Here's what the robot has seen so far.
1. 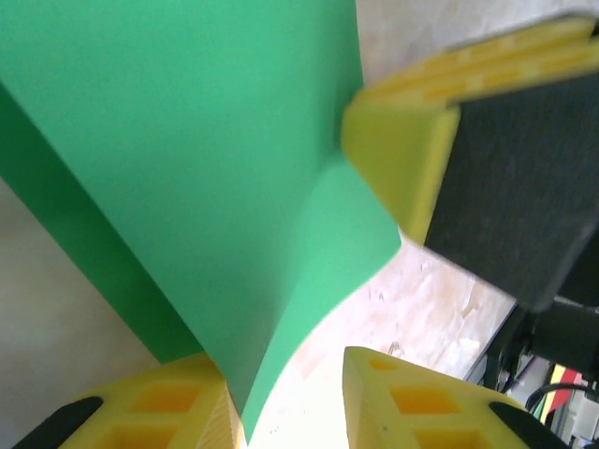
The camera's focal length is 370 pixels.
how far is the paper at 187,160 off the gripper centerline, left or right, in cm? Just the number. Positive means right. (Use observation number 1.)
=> -2.4
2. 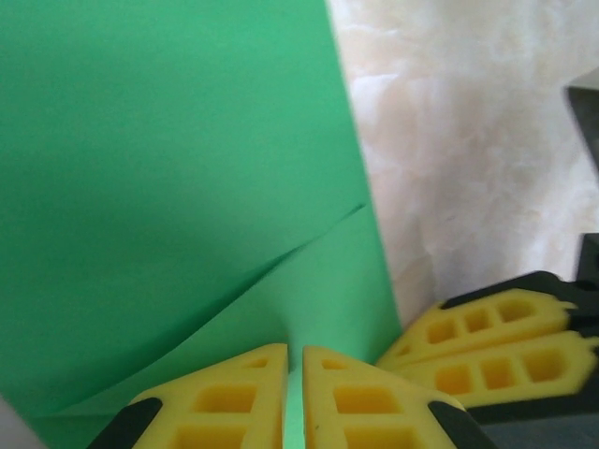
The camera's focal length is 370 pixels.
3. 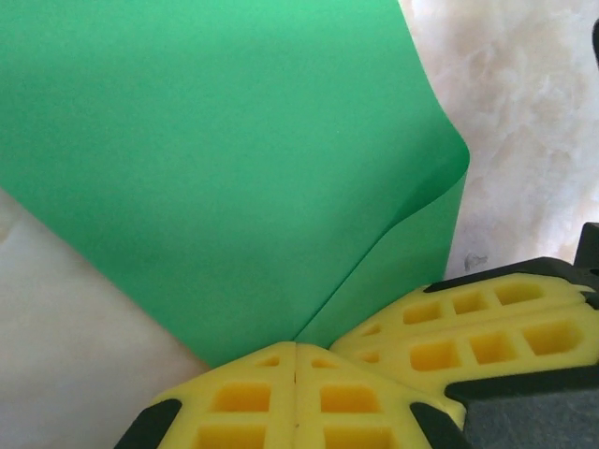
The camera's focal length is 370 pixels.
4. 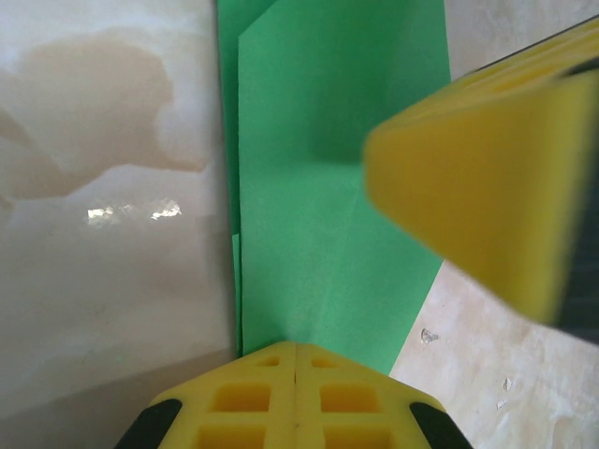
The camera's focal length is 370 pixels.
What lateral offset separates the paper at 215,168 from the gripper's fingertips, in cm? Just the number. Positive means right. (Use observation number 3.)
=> -1.7
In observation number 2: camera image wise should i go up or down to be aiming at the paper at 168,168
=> up
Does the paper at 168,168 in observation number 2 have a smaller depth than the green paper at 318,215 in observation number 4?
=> yes
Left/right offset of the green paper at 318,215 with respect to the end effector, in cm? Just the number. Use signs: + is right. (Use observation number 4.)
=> +0.6
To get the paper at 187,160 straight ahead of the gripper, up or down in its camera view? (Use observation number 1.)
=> up
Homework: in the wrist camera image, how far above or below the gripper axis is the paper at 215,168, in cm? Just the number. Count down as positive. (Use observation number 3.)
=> -5.0
